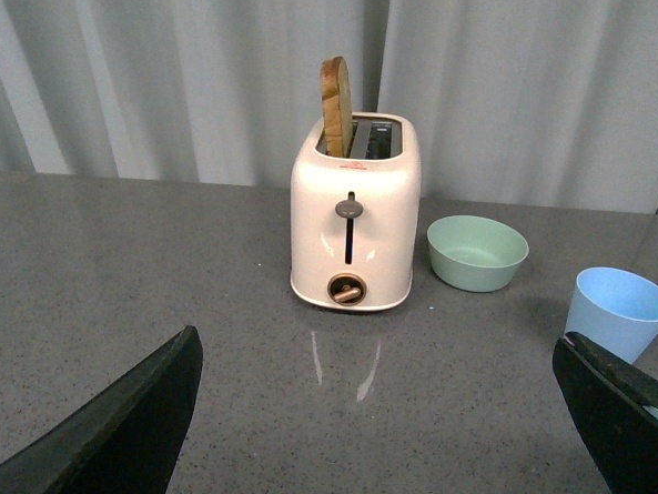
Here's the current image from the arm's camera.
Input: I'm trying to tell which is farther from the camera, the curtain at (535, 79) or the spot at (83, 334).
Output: the curtain at (535, 79)
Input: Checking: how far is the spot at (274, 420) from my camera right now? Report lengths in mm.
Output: 360 mm
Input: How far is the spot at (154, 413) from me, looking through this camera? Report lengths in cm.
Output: 7.9 cm
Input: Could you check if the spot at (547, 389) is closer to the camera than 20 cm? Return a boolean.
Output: false
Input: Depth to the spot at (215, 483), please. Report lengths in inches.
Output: 12.3 in
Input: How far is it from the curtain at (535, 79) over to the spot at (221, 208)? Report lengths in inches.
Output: 19.6 in
